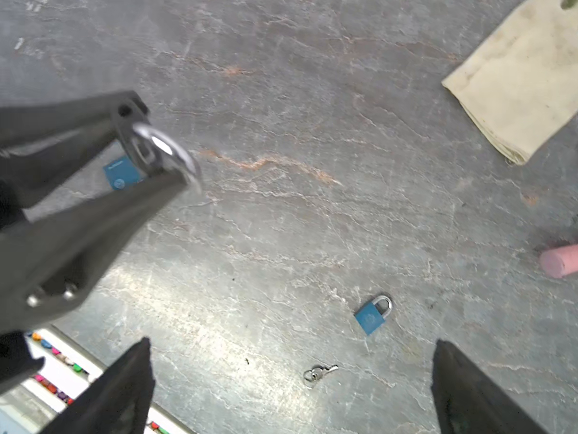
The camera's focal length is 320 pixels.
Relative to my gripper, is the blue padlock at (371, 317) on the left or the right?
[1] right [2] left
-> [1] right
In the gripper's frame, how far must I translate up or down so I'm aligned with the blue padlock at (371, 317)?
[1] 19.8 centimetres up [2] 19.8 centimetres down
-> [2] 19.8 centimetres down
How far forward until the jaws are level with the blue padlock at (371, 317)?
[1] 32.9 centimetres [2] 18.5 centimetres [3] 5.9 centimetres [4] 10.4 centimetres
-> [2] 18.5 centimetres
